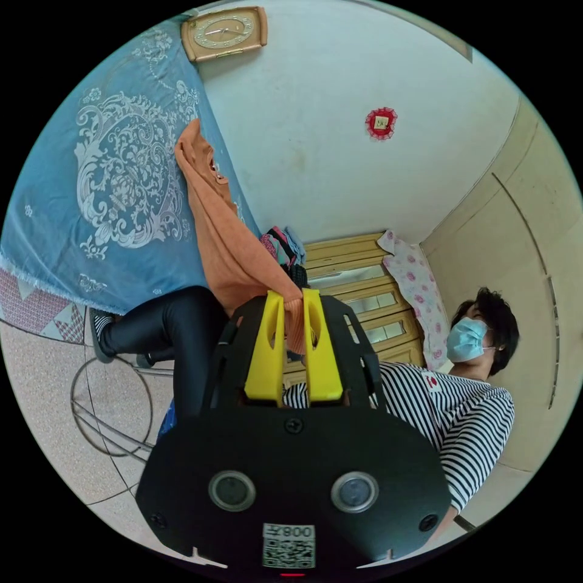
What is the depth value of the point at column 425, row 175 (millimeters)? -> The camera is 1214mm from the point at column 425, row 175.
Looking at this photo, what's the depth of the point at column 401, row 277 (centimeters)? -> The depth is 193.5cm.
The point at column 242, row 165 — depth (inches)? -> 39.3in from the camera.
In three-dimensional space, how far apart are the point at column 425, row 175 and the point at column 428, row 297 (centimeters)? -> Straight line: 147.3cm.
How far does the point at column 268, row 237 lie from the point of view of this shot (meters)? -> Depth: 1.695m.
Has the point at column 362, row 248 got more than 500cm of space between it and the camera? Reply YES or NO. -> NO
